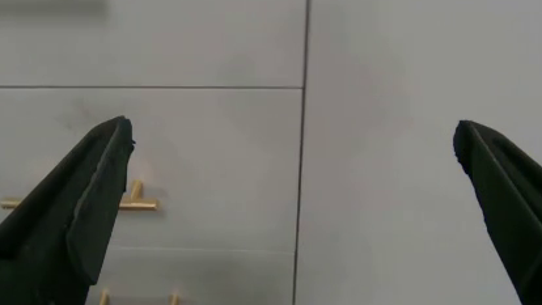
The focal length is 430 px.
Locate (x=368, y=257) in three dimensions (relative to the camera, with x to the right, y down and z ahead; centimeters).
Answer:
(12.5, 13.4, 55.4)

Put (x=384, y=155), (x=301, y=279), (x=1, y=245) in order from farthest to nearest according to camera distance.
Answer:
(x=301, y=279) > (x=384, y=155) > (x=1, y=245)

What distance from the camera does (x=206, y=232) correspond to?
52.6 cm

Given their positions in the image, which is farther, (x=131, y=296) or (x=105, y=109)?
(x=131, y=296)

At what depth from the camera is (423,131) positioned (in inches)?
16.23

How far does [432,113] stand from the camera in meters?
0.40

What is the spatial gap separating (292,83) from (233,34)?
6.8 centimetres

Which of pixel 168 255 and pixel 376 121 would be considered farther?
pixel 168 255

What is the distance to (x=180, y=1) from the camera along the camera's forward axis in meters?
0.31

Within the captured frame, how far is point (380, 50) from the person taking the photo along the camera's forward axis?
343mm

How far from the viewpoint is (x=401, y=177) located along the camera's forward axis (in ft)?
1.51

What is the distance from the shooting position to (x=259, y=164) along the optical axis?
44.4 cm

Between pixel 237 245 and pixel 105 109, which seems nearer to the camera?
pixel 105 109

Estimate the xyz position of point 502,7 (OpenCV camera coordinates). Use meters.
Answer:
(0.172, -0.108, 0.315)

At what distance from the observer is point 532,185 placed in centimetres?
9.6

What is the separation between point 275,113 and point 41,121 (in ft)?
0.71

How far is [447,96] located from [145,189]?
316mm

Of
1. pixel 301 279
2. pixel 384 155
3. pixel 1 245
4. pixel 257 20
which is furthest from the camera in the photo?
pixel 301 279

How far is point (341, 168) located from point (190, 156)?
0.16 m

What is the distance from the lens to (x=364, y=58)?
1.142 ft

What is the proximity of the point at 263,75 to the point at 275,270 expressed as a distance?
0.33 meters

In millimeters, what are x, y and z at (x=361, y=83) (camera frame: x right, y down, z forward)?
(78, -60, 368)

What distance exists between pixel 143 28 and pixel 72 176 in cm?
25.3
